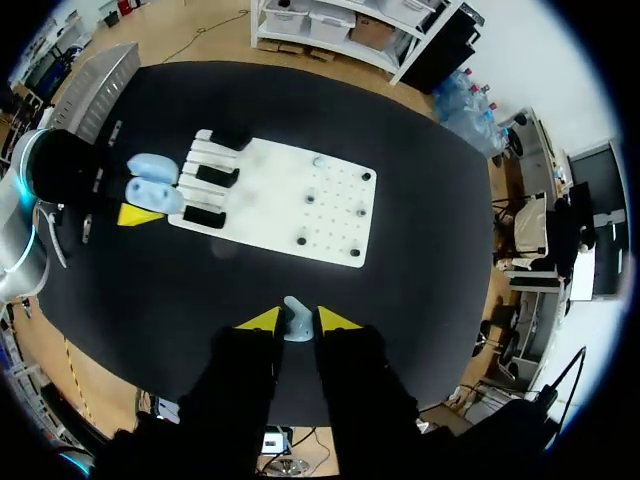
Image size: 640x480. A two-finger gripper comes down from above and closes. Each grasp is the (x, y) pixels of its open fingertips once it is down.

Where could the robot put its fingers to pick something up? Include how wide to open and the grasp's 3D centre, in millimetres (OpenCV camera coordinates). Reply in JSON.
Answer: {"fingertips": [[226, 156], [237, 130]], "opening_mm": 46, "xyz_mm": [-110, -132, 278]}

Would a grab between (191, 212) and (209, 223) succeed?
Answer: No

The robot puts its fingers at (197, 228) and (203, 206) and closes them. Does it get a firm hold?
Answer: Yes

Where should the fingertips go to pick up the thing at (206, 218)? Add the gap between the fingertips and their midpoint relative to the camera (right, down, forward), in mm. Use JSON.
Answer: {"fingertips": [[205, 234], [212, 205]], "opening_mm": 42, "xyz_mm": [-134, -18, 268]}

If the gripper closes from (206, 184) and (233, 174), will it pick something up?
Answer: No

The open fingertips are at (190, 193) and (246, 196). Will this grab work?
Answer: No

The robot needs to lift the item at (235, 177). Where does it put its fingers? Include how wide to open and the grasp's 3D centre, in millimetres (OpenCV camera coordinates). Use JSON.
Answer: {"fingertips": [[215, 193], [224, 166]], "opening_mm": 41, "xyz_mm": [-122, -75, 271]}

